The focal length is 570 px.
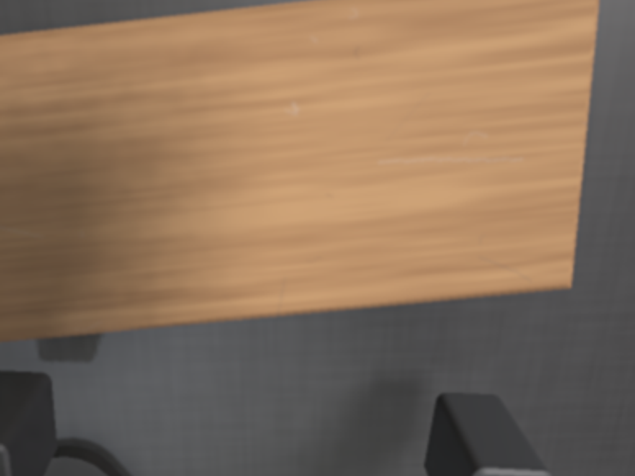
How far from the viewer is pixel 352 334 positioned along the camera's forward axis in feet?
0.355

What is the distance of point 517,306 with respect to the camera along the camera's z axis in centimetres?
11.0

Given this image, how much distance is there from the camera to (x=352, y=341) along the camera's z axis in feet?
0.357

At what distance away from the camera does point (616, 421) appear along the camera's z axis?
12.2cm

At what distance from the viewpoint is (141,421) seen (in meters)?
0.110

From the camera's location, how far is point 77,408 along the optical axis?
0.350ft

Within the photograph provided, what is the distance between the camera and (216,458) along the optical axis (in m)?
0.115

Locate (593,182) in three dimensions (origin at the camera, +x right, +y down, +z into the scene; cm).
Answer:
(4.6, -1.0, 10.4)

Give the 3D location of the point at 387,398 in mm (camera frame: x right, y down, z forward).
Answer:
(13, 32, 114)

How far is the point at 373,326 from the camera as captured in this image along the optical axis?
0.108 metres

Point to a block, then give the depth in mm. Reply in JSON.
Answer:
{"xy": [216, 161], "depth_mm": 60}
